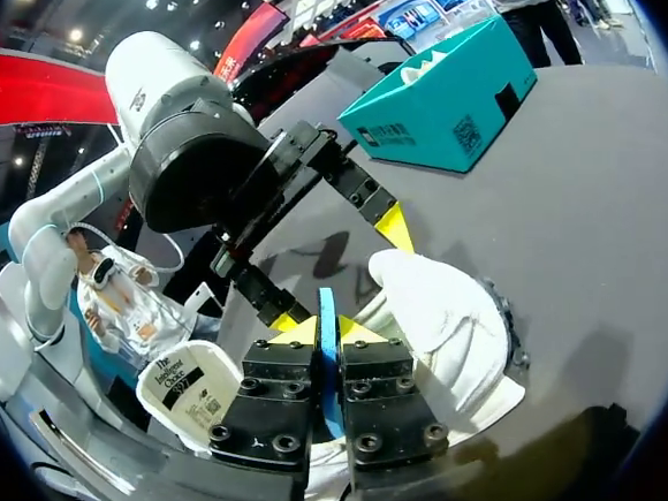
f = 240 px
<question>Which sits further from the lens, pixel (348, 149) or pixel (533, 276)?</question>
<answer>Pixel (348, 149) is the more distant one.</answer>
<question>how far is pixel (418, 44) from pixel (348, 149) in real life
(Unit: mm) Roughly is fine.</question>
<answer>The distance is about 4382 millimeters.</answer>
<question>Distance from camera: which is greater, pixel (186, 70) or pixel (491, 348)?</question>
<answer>Pixel (186, 70) is further.</answer>
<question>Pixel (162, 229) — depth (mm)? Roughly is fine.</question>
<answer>112 millimeters.</answer>
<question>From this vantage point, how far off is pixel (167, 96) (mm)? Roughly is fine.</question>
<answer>Somewhere near 120 millimeters.</answer>
